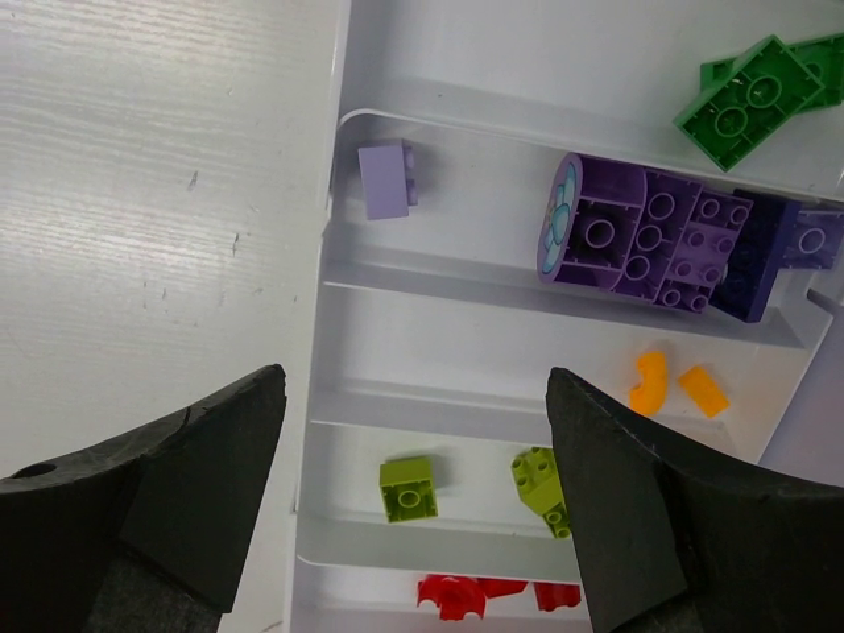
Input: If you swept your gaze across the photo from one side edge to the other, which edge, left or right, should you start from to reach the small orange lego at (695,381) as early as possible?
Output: Right.
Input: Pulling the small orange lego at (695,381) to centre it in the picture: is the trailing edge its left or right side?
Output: Right.
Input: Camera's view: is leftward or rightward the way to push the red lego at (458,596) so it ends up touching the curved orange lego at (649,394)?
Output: Rightward.
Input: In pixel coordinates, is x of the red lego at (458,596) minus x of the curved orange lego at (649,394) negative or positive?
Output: Negative.
